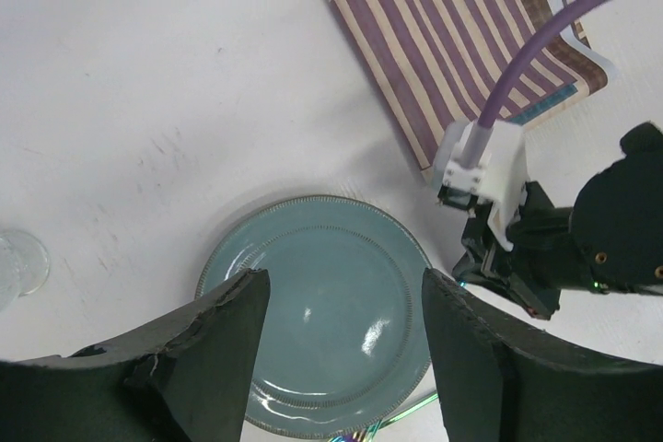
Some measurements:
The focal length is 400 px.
**Question:** Advance the TCP 5 inches along its approach direction: would it remain short of the blue-grey plate at (x=342, y=356)?
**Answer:** Nope.

**Question:** Side of the placemat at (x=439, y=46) with respect to the end effector: left or right? Reply in plain English.
**Answer:** Going by the photo, right.

**Question:** How far is it, along the gripper's heading, from the fingertips to the placemat? Reply in plain English.
**Answer:** Around 11.1 inches to go.

